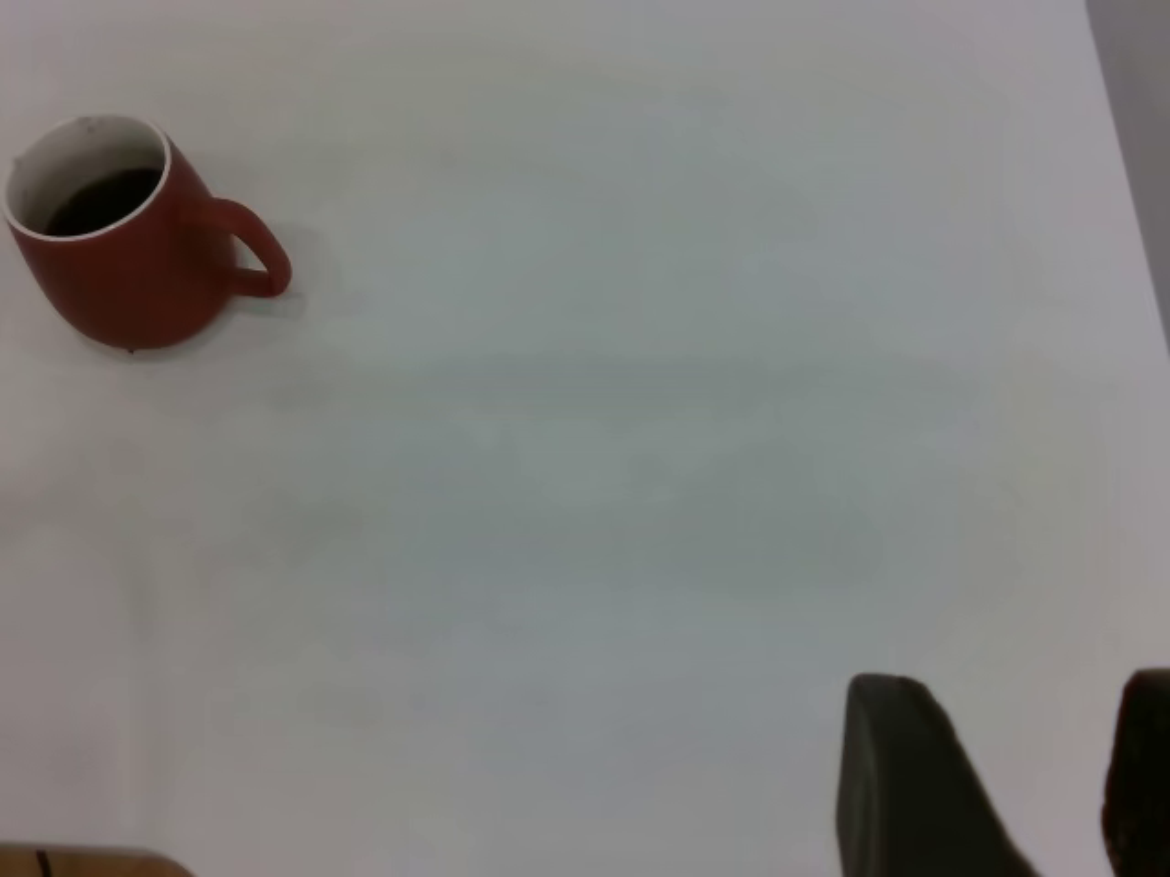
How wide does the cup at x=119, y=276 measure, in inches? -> 3.6
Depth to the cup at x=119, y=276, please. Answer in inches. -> 20.1
